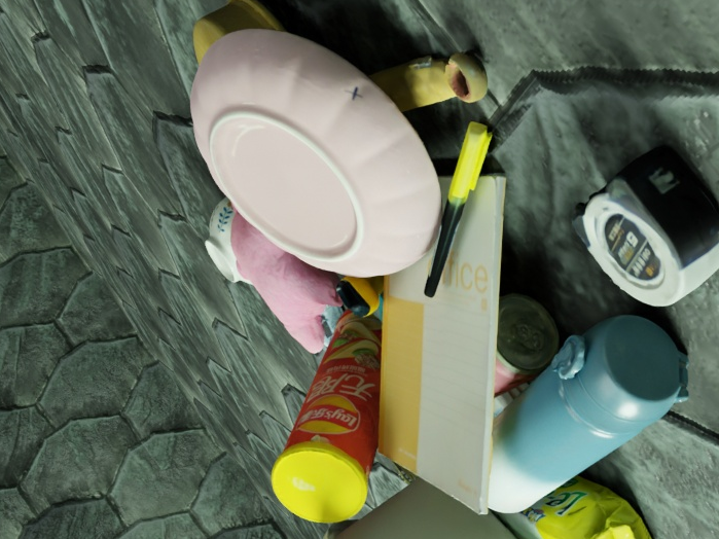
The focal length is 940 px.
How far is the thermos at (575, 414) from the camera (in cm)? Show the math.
Edge pixels: (487, 496), (687, 361)
Real size parallel to the image plane ≈ 15.1 cm
Size in pixels = sqrt((687 - 487)^2 + (496 - 361)^2) = 241 px
Depth = focal length * real size / size in pixels = 940 * 15.1 / 241 = 58.9 cm
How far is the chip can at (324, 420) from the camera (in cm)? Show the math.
Edge pixels: (380, 323), (293, 514)
Real size parallel to the image plane ≈ 17.1 cm
Size in pixels = sqrt((380 - 293)^2 + (514 - 323)^2) = 210 px
Depth = focal length * real size / size in pixels = 940 * 17.1 / 210 = 76.5 cm
